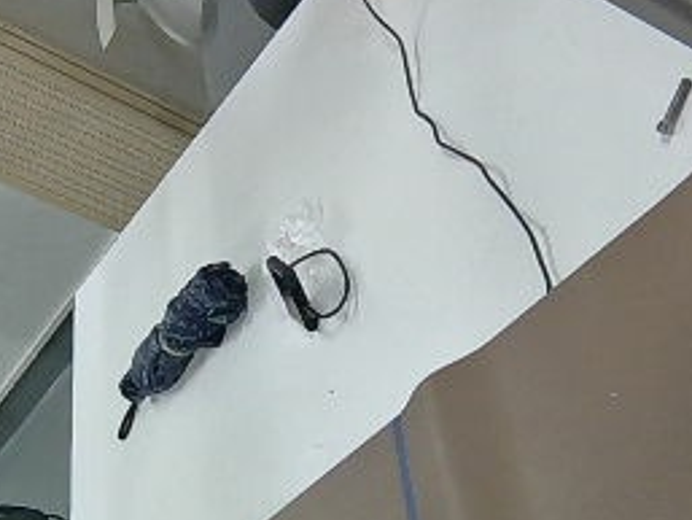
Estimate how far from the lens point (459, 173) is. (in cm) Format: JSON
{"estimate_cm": 111.3}
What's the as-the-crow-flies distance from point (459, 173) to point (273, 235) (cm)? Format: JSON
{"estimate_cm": 32.0}
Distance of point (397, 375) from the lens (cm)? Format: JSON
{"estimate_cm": 109.9}
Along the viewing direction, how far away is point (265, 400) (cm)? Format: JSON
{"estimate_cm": 127.9}
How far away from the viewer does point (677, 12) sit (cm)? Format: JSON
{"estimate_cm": 59.0}
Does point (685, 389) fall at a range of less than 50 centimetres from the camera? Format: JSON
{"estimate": false}
